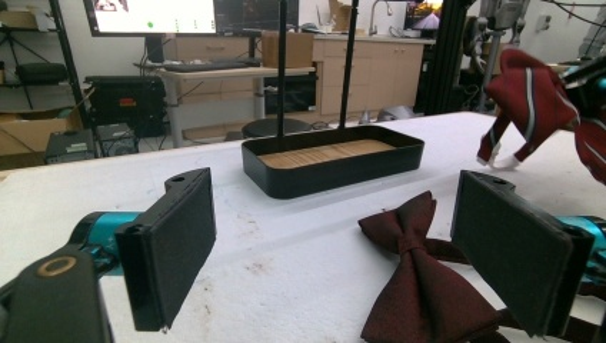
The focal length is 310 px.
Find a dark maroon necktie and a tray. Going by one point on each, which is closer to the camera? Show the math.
Dark maroon necktie: at (430, 309), depth ≈ 14.5 cm
Tray: at (297, 173), depth ≈ 28.3 cm
Compare the depths: 14.5 < 28.3
Closer to the camera: dark maroon necktie
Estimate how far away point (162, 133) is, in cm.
261.9
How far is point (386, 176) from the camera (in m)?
0.344
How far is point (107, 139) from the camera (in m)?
1.473
